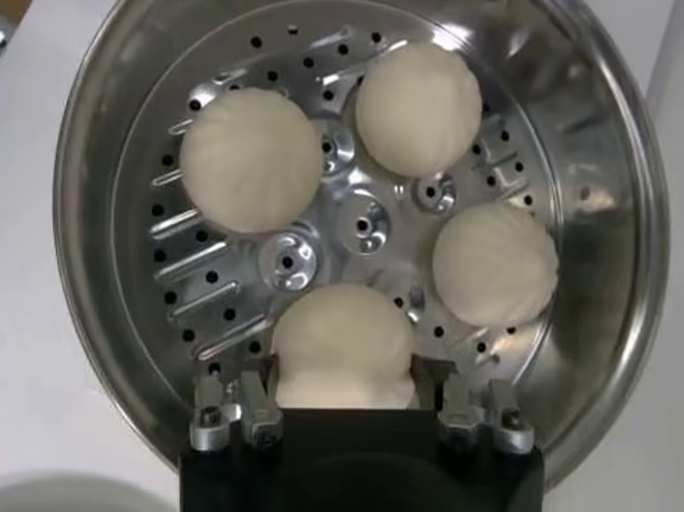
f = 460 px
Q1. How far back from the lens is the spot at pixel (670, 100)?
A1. ~22.0 in

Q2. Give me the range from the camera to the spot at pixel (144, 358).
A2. ~8.9 in

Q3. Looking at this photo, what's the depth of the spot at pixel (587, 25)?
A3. ~10.0 in

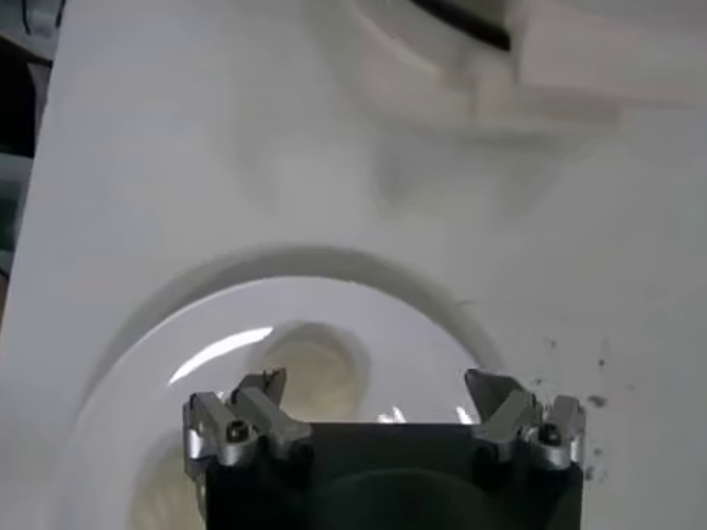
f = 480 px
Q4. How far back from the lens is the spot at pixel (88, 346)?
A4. ~13.2 in

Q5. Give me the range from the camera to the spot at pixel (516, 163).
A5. ~14.9 in

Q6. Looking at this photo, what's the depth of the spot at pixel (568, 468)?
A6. ~5.8 in

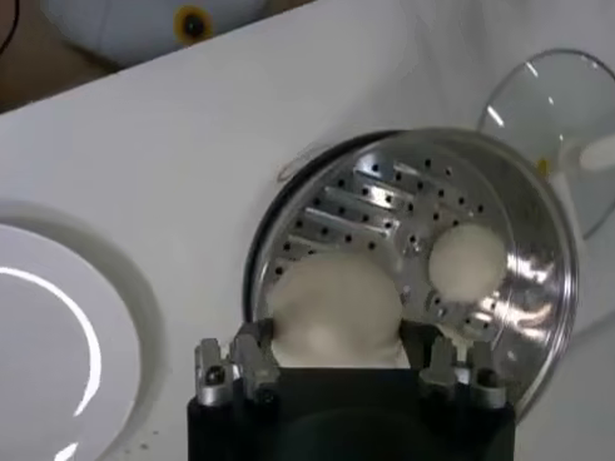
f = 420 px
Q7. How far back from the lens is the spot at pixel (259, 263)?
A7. ~14.0 in

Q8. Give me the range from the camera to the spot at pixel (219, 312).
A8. ~20.2 in

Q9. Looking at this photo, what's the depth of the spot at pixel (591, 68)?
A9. ~24.1 in

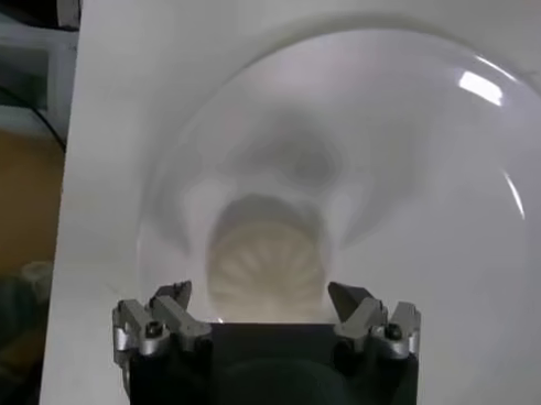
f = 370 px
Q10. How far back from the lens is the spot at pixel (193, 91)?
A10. ~10.2 in

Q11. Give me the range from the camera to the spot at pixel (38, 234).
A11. ~39.2 in

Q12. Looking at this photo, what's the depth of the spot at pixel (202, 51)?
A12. ~10.2 in

